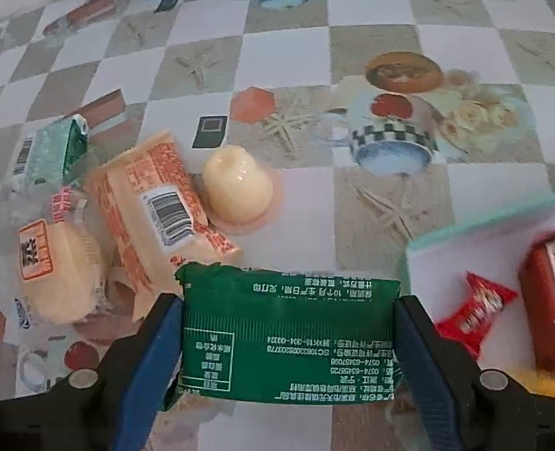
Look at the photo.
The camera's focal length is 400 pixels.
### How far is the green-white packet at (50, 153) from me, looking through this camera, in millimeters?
The depth is 239 mm.

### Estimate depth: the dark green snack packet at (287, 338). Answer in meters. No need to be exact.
The dark green snack packet at (287, 338) sits about 0.11 m away.

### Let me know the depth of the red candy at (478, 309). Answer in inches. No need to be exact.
It's about 7 in away.

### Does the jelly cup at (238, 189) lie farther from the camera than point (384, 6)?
No.

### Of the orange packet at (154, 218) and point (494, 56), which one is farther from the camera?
Point (494, 56) is farther.

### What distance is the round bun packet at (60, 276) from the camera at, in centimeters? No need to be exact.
Estimated at 19 cm.

